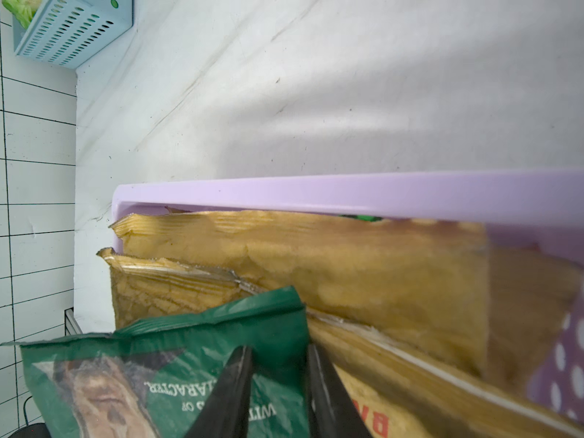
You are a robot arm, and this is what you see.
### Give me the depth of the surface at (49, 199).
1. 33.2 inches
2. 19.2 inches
2

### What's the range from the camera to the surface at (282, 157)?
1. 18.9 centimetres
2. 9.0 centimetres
1

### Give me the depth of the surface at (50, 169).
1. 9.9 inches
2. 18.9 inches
2

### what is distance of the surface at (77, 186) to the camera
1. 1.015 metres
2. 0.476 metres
2

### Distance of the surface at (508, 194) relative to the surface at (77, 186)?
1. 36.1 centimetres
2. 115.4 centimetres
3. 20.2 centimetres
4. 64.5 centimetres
4

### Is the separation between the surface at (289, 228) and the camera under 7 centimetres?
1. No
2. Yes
1

